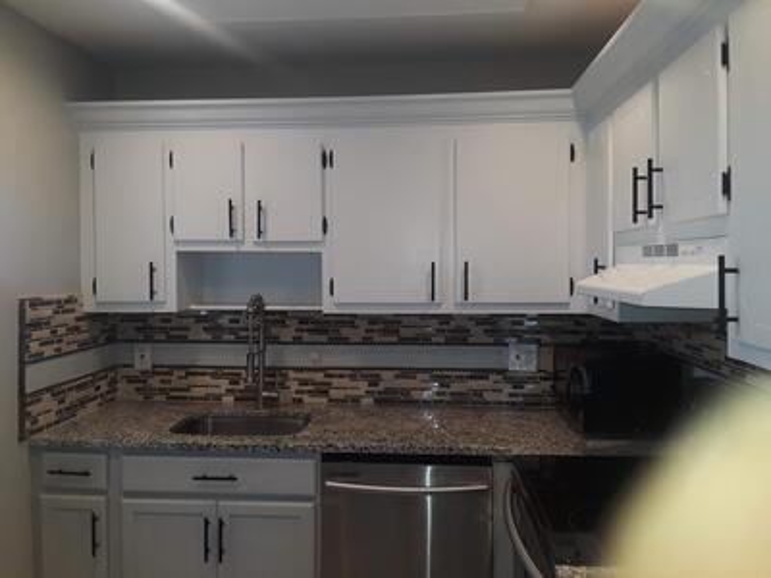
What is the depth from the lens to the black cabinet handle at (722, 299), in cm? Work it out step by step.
Edge pixels: (724, 254), (723, 335)
True size across the view: about 15.1 cm
Size in pixels = sqrt((724 - 723)^2 + (335 - 254)^2) = 81 px
Focal length: about 620 px
Depth = focal length * true size / size in pixels = 620 * 15.1 / 81 = 115.6 cm
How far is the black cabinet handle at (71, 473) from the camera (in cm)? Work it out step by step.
Edge pixels: (46, 471), (90, 474)
True size across the view: about 15.8 cm
Size in pixels = sqrt((90 - 46)^2 + (474 - 471)^2) = 44 px
Depth = focal length * true size / size in pixels = 620 * 15.8 / 44 = 222.6 cm
